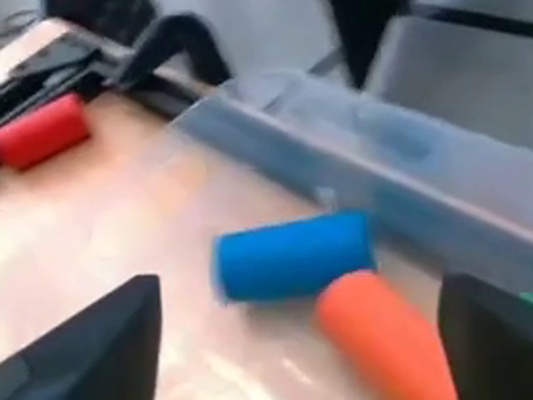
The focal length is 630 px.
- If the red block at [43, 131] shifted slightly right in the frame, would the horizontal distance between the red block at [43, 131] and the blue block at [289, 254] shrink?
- Yes.
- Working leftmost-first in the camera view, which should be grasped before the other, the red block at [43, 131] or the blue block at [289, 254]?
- The red block.
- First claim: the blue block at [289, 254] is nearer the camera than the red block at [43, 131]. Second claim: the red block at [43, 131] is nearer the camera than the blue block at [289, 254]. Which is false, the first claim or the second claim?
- The second claim.
